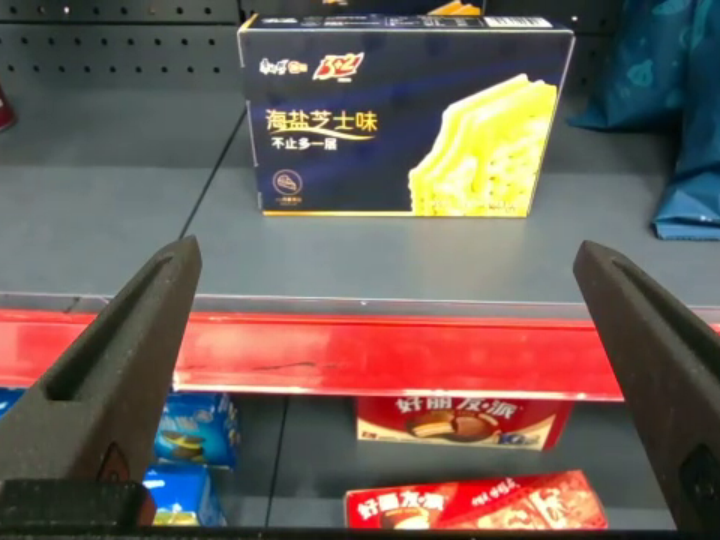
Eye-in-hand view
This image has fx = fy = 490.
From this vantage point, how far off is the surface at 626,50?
14.7 inches.
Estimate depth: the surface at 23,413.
2.8 inches.
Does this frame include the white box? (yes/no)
No.
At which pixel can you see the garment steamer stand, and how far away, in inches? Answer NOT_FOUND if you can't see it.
NOT_FOUND
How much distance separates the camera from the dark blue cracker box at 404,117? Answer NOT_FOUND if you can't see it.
10.5 inches.
